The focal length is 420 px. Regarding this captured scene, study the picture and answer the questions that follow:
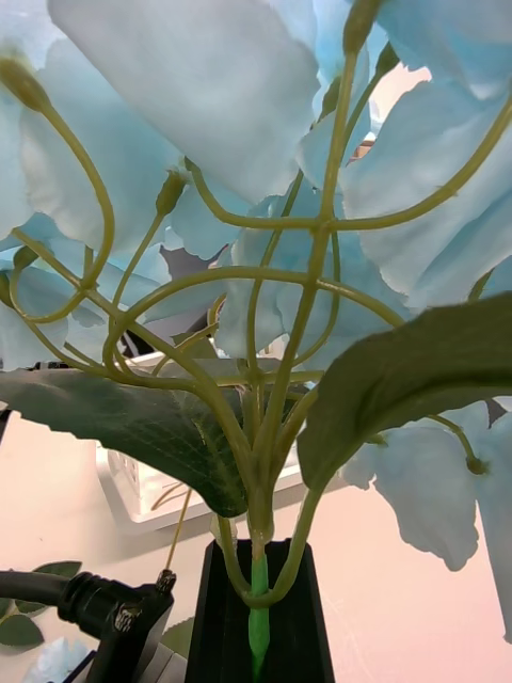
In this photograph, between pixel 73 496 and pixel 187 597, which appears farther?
pixel 73 496

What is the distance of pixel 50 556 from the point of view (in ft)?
1.761

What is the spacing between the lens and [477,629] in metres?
0.408

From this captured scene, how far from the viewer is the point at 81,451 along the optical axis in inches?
27.51

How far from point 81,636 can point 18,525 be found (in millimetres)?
208

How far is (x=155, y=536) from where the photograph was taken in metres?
0.543

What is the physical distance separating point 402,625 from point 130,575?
0.310 metres

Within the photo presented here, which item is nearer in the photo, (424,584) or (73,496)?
(424,584)

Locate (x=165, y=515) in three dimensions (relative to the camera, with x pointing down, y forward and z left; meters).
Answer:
(0.216, 0.522, 0.106)

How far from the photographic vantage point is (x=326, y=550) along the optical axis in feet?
1.630

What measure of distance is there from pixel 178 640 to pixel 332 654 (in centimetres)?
15.6

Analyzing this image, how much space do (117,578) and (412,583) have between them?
1.114 ft

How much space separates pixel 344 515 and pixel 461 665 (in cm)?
18.4

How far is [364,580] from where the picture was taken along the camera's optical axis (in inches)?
18.16

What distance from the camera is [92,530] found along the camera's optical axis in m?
0.563

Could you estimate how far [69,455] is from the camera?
2.280 ft

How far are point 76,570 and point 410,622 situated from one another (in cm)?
38.7

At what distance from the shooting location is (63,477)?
65.4 centimetres

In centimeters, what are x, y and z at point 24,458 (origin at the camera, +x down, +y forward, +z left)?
(19.5, 70.2, 38.3)

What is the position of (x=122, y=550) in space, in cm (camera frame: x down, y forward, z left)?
(26.5, 53.3, 16.5)
